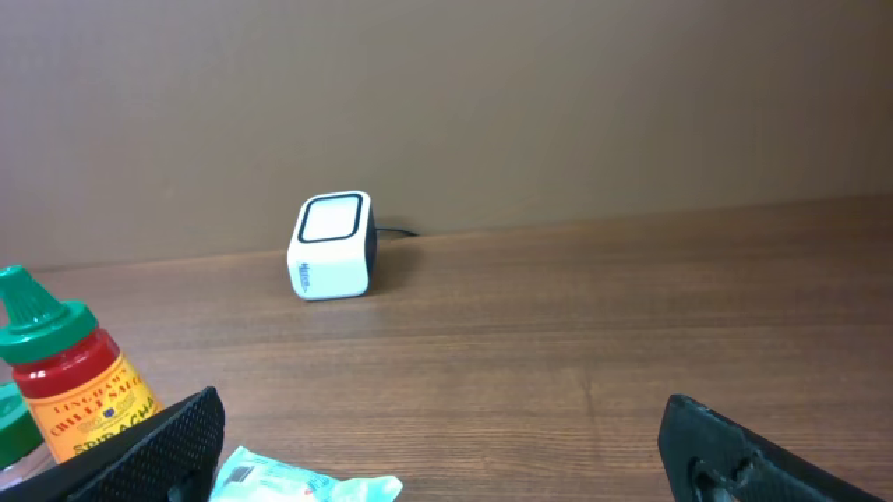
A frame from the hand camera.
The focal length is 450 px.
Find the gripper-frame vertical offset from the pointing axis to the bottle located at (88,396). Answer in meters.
The TCP, moving up or down in the gripper's frame to center on the bottle located at (88,396), needs to go 0.096 m down.
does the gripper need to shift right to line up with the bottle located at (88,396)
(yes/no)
No
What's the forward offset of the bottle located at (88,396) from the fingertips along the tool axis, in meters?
The along-axis distance from the fingertips to the bottle located at (88,396) works out to 0.107 m.
